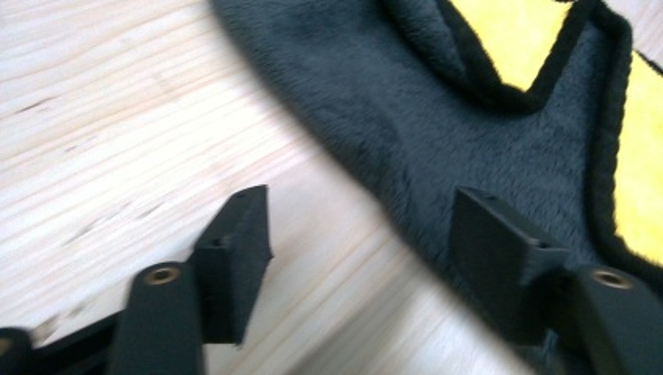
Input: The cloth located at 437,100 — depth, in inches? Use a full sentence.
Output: The cloth located at 437,100 lies at roughly 5.7 inches from the camera.
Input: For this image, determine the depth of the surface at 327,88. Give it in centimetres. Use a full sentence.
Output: In camera coordinates, the surface at 327,88 has a depth of 14.5 centimetres.
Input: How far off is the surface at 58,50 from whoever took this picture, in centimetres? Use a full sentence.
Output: The surface at 58,50 has a depth from the camera of 14.4 centimetres.
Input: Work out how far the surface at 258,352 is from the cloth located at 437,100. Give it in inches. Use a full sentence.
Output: A straight line from the surface at 258,352 to the cloth located at 437,100 would be 4.7 inches long.
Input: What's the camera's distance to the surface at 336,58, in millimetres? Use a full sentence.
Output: The surface at 336,58 is at a depth of 154 millimetres.
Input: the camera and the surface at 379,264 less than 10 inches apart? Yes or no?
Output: yes
